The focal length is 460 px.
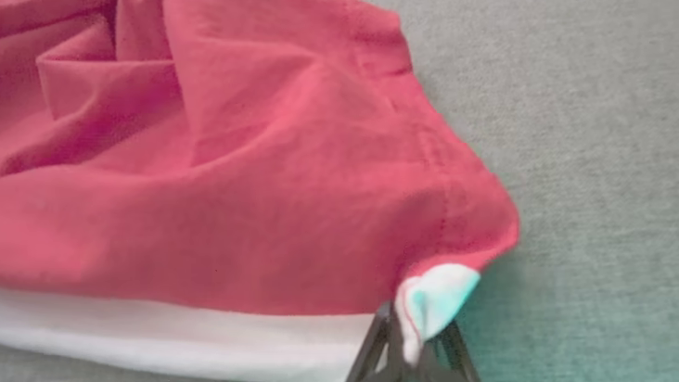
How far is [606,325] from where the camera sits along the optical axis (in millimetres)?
91

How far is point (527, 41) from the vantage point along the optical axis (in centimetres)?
18.2

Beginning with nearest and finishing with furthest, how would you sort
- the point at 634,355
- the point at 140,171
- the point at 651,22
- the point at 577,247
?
the point at 634,355
the point at 577,247
the point at 140,171
the point at 651,22

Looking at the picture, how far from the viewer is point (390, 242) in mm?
99

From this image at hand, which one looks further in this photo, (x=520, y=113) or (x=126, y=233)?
(x=520, y=113)

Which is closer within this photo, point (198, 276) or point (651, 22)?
point (198, 276)

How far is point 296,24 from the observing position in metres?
0.162

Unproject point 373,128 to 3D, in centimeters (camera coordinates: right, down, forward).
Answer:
(0.8, -1.5, 11.5)

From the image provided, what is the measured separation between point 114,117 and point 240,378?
10.0cm

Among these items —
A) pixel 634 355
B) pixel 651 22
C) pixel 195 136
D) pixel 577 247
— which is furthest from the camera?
pixel 651 22

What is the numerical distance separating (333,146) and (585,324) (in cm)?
7.0

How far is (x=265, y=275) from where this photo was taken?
11.0cm

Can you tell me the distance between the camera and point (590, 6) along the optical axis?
19.2 cm

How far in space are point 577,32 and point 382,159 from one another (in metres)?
0.119

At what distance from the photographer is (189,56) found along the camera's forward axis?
0.138 metres

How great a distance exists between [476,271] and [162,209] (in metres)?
0.073

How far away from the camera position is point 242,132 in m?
0.126

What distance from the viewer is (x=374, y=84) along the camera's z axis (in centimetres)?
15.7

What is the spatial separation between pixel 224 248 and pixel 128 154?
6.4 cm

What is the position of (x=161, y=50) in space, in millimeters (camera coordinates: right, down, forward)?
(-58, -45, 172)

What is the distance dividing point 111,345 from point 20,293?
1.52 inches

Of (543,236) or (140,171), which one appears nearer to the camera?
(543,236)

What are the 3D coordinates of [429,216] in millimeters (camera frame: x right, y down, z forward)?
(19, 5, 99)
